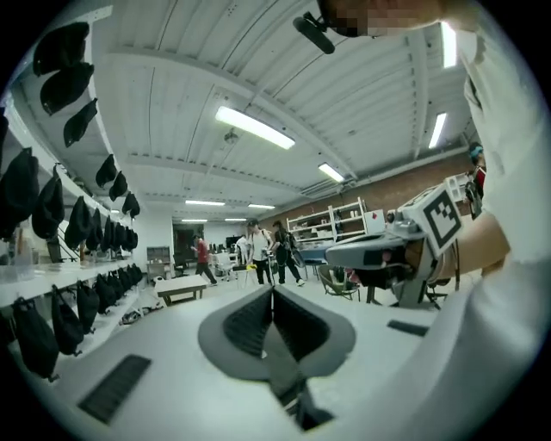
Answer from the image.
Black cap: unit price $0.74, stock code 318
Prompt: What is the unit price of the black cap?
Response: The unit price of the black cap is $0.74.

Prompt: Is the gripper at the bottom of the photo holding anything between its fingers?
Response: No, nothing can be seen held between the gripper's fingers.

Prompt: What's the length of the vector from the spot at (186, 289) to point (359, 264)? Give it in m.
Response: About 1.9 m, straight-line.

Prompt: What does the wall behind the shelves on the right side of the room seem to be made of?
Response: Reddish-brown brick

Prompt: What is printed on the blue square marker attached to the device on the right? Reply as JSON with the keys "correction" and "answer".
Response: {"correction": "The square marker is white and black, not blue.", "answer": "a blocky black-and-white pattern"}

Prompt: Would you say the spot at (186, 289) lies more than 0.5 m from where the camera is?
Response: Yes

